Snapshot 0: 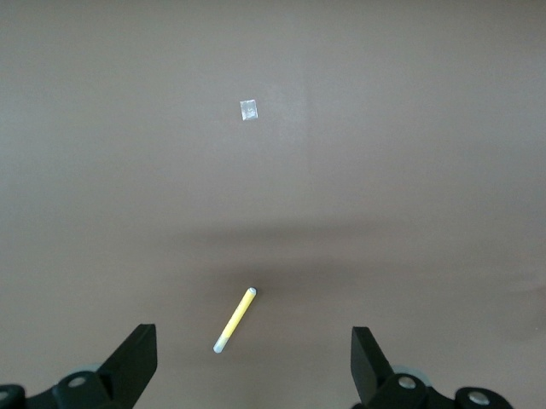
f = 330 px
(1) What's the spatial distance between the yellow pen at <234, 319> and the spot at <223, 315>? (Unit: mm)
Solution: I'd say 25 millimetres.
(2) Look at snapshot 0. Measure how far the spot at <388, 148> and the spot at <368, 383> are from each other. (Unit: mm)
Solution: roughly 458 millimetres
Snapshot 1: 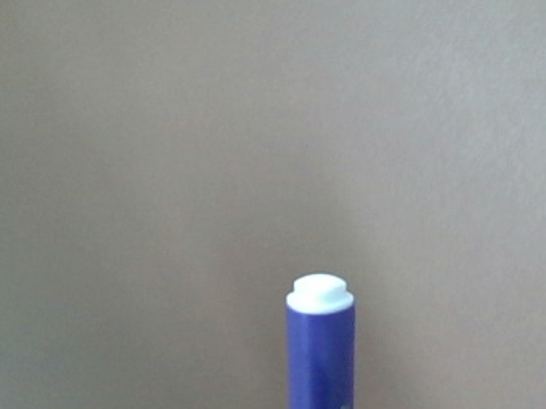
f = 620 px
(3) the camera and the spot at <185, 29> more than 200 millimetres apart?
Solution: yes
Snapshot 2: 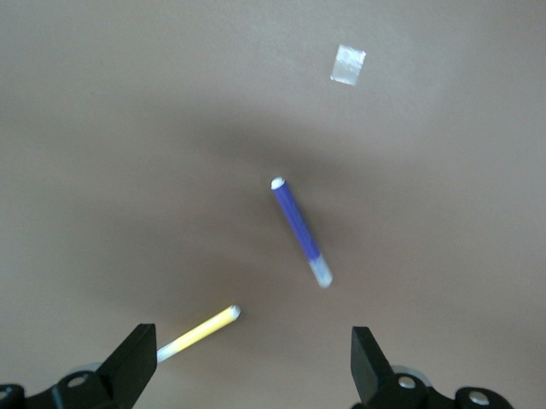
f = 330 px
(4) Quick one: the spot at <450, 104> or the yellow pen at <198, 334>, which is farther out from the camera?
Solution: The farther one is the yellow pen at <198, 334>.
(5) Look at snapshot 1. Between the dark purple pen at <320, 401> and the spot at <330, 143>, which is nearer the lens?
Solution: Closer: the dark purple pen at <320, 401>
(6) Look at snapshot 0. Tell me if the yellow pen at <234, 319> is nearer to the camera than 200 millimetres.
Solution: no
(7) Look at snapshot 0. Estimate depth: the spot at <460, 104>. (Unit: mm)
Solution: Its depth is about 516 millimetres.
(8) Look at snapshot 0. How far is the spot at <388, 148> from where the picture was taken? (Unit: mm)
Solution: Somewhere near 528 millimetres.
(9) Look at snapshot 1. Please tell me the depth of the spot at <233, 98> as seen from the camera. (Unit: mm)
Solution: 380 millimetres.
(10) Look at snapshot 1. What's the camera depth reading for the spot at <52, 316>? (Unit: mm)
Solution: Close to 411 millimetres.
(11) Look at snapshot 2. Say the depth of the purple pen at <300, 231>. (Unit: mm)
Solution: Somewhere near 355 millimetres.
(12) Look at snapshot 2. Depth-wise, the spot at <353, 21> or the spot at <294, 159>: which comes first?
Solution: The spot at <353, 21> is closer.
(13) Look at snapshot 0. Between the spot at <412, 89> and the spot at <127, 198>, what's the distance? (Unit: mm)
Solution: The distance is about 491 millimetres.
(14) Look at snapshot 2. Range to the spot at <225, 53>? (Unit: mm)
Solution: The spot at <225, 53> sits about 304 millimetres away.
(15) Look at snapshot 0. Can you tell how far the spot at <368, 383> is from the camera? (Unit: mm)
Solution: Roughly 124 millimetres.
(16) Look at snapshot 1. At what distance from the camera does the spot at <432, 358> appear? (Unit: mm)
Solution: Maybe 360 millimetres.
